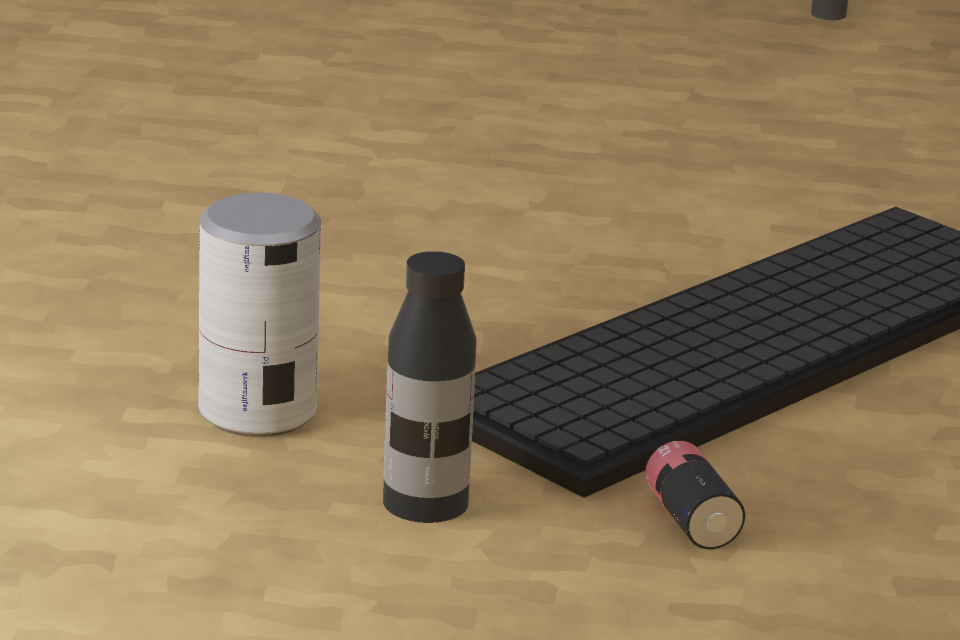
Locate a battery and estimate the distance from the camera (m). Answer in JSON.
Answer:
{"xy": [695, 495], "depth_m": 1.526}

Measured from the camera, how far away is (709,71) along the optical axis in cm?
219.2

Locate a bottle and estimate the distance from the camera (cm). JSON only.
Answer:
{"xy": [430, 394], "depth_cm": 151.6}

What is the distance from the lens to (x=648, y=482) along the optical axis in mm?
1575

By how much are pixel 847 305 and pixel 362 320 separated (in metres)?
0.29

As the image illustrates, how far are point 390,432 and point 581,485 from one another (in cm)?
11.2

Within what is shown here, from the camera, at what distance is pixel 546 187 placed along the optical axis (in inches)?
77.67

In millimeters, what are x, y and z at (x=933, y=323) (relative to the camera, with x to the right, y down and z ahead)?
(273, 2, 1772)

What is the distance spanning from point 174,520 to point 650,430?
0.884 ft

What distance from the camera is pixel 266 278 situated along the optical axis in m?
1.58

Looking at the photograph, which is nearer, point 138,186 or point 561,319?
point 561,319

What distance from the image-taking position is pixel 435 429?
60.02 inches

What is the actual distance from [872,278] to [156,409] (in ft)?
1.51

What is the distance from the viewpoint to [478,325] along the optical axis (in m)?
1.77

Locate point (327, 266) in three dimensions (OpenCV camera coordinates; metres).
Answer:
(-0.095, -0.033, 1.840)

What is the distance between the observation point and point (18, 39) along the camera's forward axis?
7.174 ft

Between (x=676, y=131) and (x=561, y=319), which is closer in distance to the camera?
(x=561, y=319)

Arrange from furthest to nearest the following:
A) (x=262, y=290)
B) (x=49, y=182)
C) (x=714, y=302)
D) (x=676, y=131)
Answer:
(x=676, y=131) → (x=49, y=182) → (x=714, y=302) → (x=262, y=290)

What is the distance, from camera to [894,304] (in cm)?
178.6
